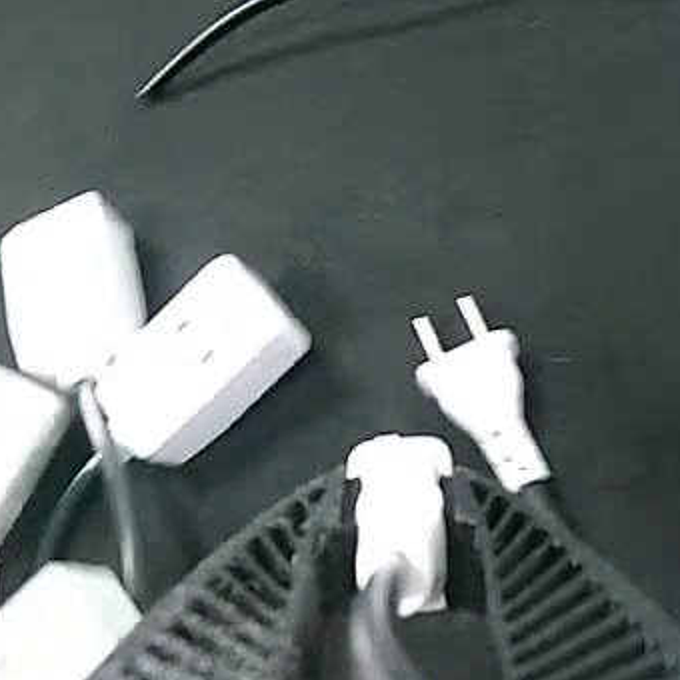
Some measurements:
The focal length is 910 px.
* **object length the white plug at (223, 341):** 2 inches
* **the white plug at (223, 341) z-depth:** 9 inches
